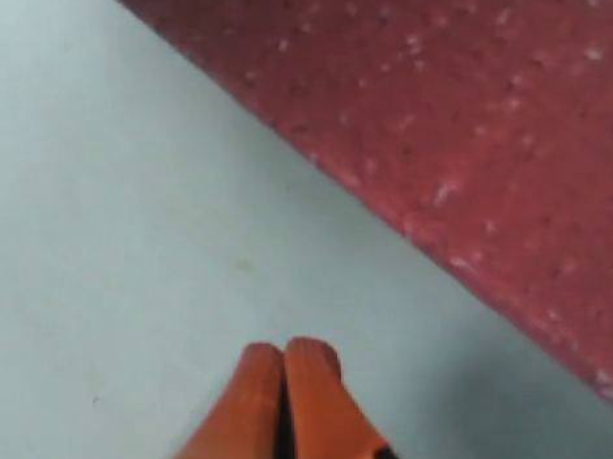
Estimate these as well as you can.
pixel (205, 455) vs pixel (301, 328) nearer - Pixel (205, 455)
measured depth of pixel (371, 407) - 17.8 centimeters
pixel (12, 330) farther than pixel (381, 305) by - 3.6 centimeters
